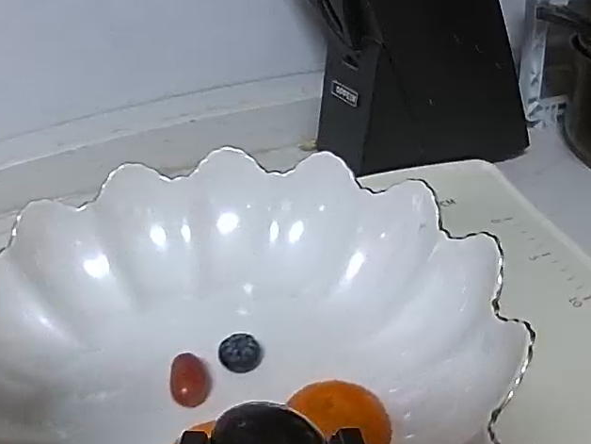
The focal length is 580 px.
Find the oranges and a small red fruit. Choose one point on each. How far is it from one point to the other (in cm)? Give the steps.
Oranges: at (346, 405), depth ≈ 22.4 cm
Small red fruit: at (188, 379), depth ≈ 27.4 cm
Offset in the image plane ≈ 6.9 cm
Depth offset = 27.4 − 22.4 = 5.0 cm
Total distance = √(offset in the image plane² + depth offset²) = √(6.9² + 5.0²) = 8.5 cm
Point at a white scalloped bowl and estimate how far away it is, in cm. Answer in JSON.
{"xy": [73, 306], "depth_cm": 32.8}
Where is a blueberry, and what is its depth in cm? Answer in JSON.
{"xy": [240, 352], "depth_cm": 28.8}
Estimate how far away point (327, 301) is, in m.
0.32
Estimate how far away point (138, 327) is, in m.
0.33
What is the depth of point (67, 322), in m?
0.32
